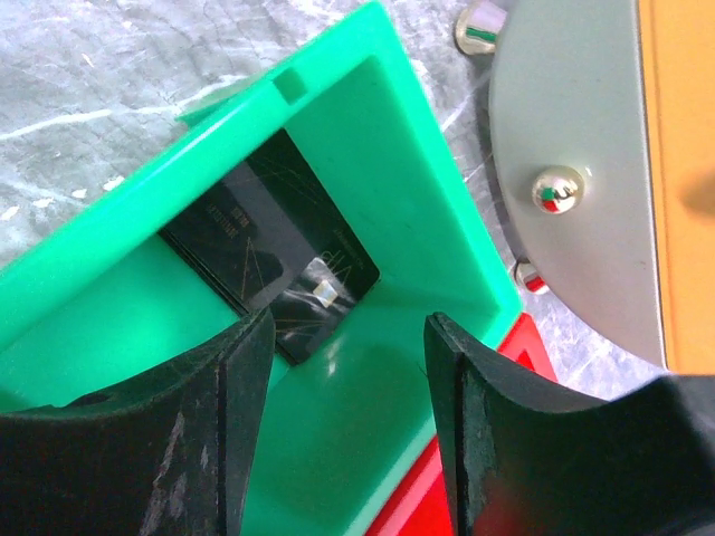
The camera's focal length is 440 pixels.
Of the pair the spot at (537, 77) and the spot at (74, 127), the one farther out is the spot at (537, 77).
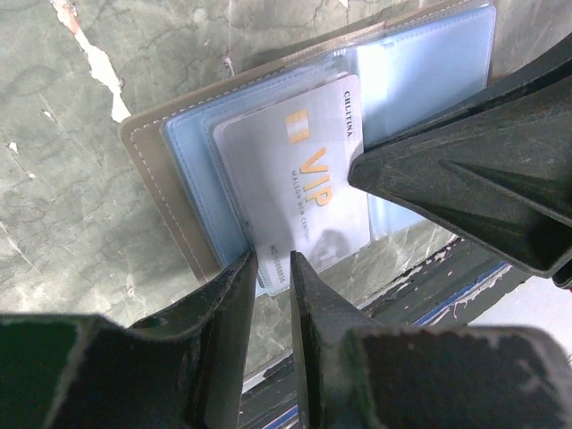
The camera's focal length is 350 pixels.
Of the pair the spot at (343, 200) and the spot at (524, 208), the one farther out is the spot at (343, 200).
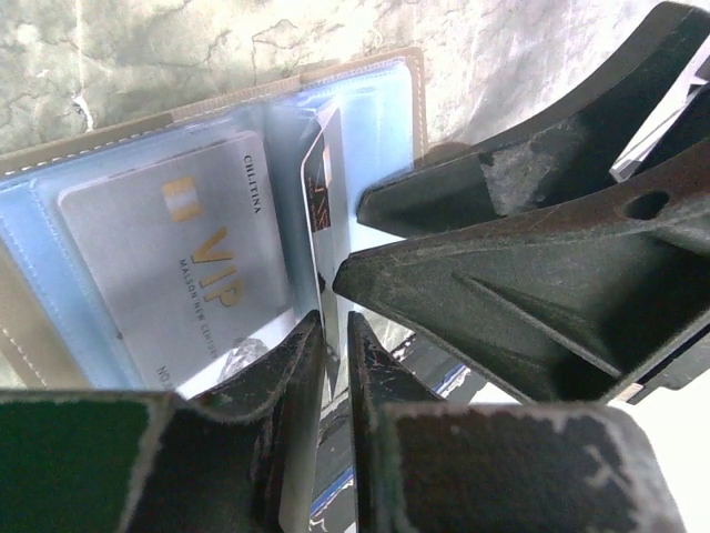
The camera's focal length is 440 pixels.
Of the pair the spot at (97, 74) and the spot at (253, 325), the one farther out is the spot at (253, 325).
